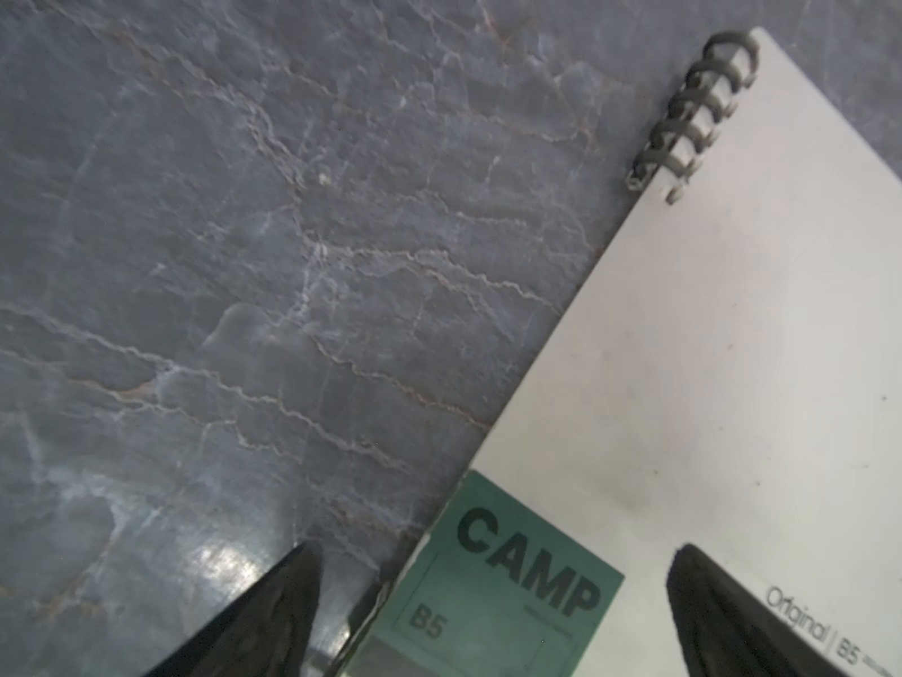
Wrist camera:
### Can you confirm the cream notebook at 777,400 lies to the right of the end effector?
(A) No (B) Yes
B

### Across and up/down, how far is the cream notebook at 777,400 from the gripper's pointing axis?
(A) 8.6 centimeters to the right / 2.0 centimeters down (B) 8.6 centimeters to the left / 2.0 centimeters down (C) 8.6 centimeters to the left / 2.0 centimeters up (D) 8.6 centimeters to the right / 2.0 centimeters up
D

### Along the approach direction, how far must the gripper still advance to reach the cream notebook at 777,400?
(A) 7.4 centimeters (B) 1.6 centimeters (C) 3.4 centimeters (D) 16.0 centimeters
C

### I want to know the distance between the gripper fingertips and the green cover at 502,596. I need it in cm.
1.5 centimeters

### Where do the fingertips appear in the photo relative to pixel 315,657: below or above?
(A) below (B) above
B

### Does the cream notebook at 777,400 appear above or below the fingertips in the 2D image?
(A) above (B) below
A

